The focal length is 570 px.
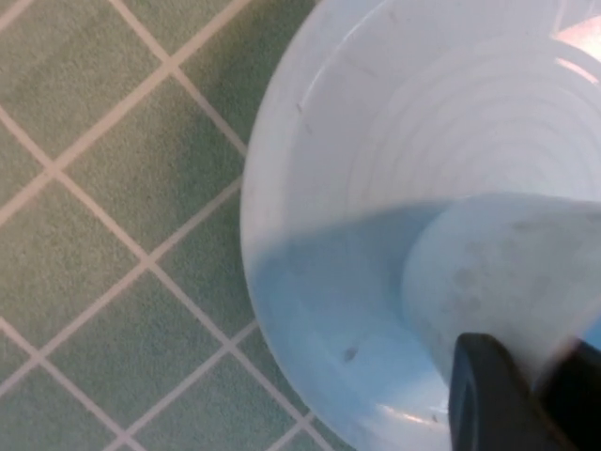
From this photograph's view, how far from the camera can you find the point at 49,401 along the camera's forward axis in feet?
0.630

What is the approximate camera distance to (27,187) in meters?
0.179

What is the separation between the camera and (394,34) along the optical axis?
6.82 inches

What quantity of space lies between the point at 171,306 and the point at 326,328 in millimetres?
52

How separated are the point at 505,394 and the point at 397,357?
0.109 metres

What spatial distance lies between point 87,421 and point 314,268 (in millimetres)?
93

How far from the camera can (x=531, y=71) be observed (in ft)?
0.594

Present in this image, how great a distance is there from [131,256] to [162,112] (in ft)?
0.155

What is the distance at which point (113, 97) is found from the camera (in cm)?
17.7

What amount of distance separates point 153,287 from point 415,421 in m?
0.101

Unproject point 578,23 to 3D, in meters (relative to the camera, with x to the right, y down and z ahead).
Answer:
(0.087, -0.065, 0.181)

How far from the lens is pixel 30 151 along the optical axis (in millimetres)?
177

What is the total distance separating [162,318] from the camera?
0.191 meters

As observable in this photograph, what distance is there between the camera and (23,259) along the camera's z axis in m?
0.182

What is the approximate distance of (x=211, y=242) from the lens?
0.188 meters

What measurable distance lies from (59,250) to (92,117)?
1.71 inches

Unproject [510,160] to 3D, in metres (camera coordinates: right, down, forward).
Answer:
(0.067, -0.023, 0.185)

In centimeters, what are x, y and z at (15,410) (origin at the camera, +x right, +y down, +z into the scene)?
(-9.5, 6.0, 19.1)
